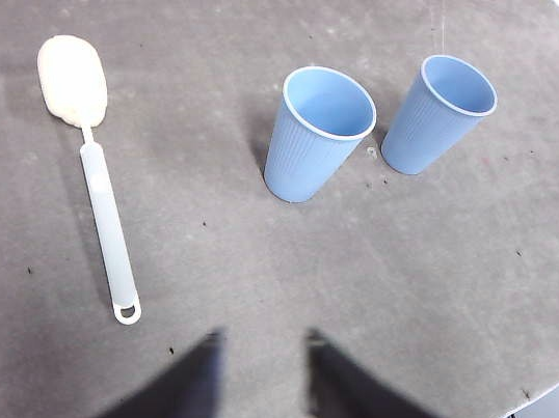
1. How distant is the cup brush at column 95, row 176 from the gripper fingertips? Spell it out.
Thirty-one centimetres.
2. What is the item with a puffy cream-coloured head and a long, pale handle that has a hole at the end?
A sponge-headed cleaning brush
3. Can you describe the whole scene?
A grey, speckled surface is seen from above, with a pale long-handled sponge brush lying on the left. Two ribbed blue cups stand side by side toward the upper right, and both look empty. Blurry dark gripper fingers show at the bottom, and the edge of a pale object is just visible in the bottom right corner.
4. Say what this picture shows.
Two light blue cups and a long-handled brush with a cream sponge-like head are on a grey surface.
